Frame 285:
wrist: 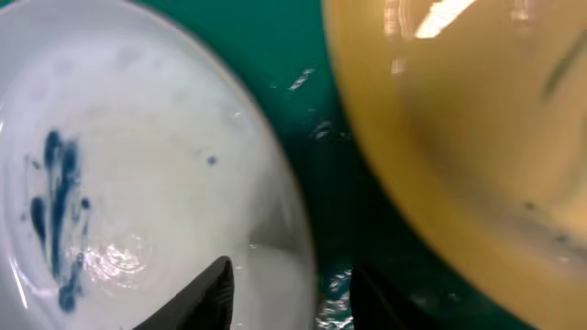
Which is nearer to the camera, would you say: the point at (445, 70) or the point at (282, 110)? the point at (445, 70)
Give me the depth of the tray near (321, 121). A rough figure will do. ~0.10 m
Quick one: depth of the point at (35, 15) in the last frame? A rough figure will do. ~0.12 m
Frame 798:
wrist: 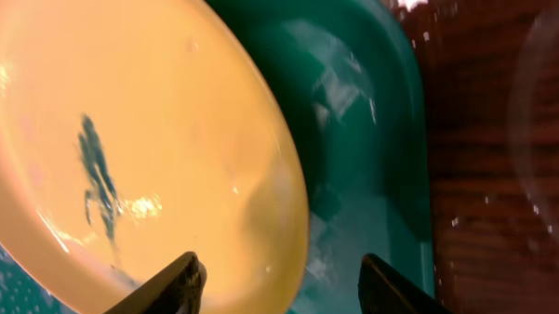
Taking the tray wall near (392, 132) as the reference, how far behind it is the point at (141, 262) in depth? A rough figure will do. ~0.06 m
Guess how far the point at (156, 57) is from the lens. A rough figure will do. ~0.11 m
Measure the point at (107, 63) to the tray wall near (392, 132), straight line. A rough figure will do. ~0.11 m
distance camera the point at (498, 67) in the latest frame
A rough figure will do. ~0.09 m
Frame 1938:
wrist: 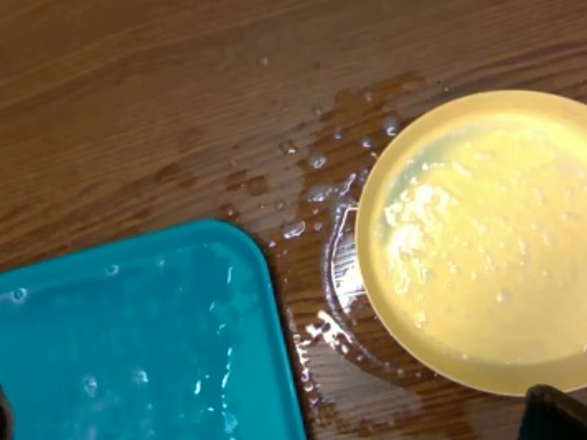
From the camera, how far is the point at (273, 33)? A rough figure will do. ~0.41 m
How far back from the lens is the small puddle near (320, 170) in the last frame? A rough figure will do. ~0.39 m
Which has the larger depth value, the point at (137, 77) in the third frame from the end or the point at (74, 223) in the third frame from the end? the point at (74, 223) in the third frame from the end
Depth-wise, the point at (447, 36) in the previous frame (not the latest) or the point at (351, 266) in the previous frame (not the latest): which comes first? the point at (447, 36) in the previous frame (not the latest)
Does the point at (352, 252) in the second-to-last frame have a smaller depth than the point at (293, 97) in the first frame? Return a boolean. false
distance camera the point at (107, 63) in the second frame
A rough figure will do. ~0.12 m
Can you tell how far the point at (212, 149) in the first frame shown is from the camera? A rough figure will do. ~0.11 m
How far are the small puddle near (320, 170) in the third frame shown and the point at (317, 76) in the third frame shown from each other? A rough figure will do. ~0.07 m
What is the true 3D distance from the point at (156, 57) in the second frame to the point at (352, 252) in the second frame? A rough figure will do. ~0.11 m
